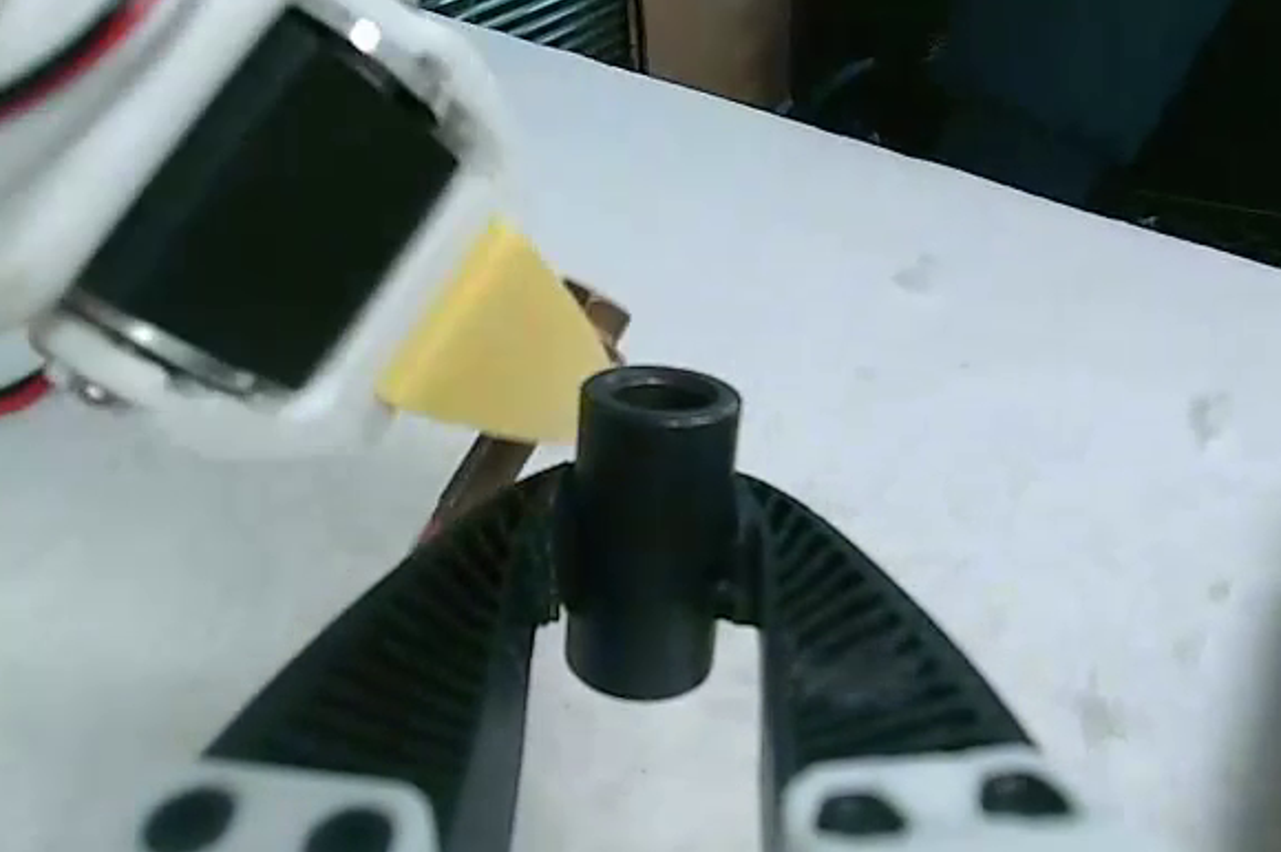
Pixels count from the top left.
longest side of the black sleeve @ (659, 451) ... 4 centimeters
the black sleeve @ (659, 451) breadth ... 2 centimeters
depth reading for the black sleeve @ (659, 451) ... 11 centimeters
